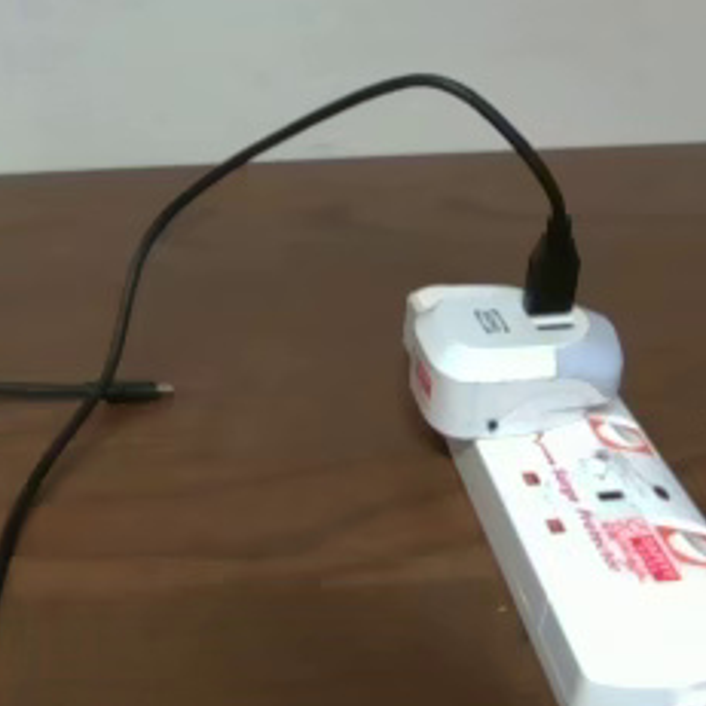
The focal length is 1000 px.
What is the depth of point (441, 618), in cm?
30.6
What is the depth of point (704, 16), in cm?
58.6
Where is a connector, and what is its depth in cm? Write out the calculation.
Location: (551, 261)
Endpoints: (547, 311), (559, 211)
Span in the image = sqrt((559 - 547)**2 + (311 - 211)**2) = 101 px
True span ~ 3.6 cm
Distance from the camera = focal length * true span / span in the image = 1000 * 3.6 / 101 = 35.6 cm
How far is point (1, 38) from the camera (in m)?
0.565
